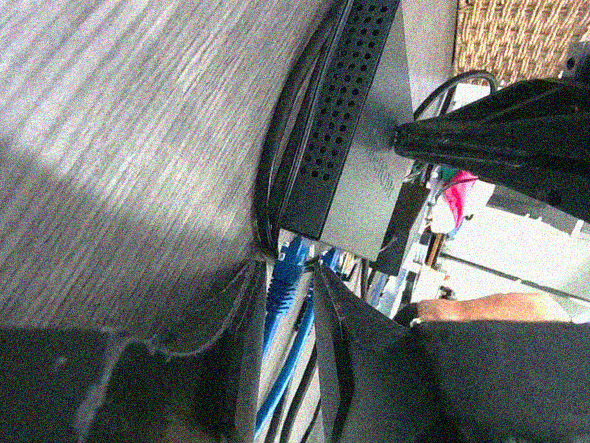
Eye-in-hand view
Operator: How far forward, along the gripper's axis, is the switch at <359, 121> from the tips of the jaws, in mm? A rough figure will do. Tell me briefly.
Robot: 39 mm or so.
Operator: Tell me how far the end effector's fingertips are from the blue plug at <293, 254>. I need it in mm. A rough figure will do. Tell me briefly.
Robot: 6 mm away.
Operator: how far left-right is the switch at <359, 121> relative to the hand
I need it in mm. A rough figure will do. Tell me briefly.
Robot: Should be 29 mm to the right.
